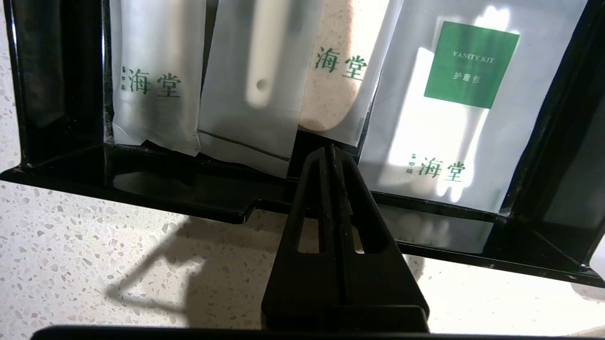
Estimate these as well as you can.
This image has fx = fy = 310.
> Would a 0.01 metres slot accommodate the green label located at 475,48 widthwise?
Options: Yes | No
No
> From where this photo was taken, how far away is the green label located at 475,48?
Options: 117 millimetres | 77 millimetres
117 millimetres
